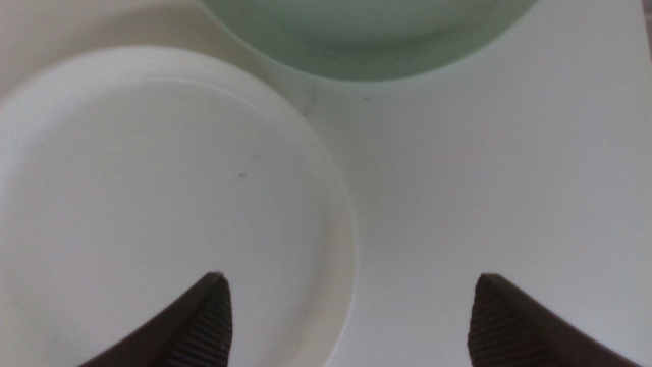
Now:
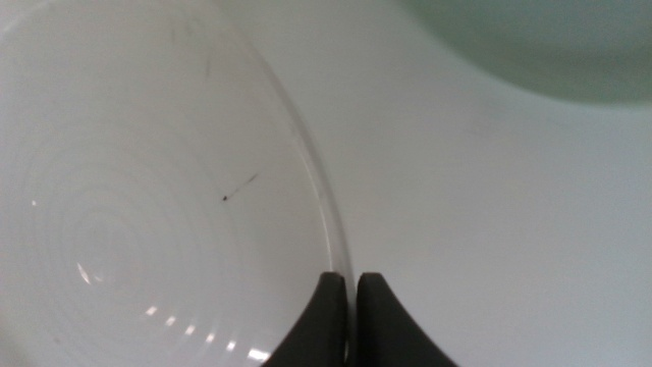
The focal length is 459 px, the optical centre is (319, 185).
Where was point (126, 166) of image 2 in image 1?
out of view
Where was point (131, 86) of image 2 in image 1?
out of view
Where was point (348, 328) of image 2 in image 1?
on the gripper
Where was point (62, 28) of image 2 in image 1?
out of view
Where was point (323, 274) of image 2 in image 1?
on the gripper
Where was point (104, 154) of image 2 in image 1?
out of view
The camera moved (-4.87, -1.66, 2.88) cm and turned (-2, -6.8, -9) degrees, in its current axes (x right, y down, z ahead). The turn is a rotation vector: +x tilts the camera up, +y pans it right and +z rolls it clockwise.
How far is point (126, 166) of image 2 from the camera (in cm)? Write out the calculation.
Match in image 1: out of view, so can't triangulate
Depth by eye ≈ 13.0 cm
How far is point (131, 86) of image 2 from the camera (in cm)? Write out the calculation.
Match in image 1: out of view, so can't triangulate
Depth by eye ≈ 12.3 cm
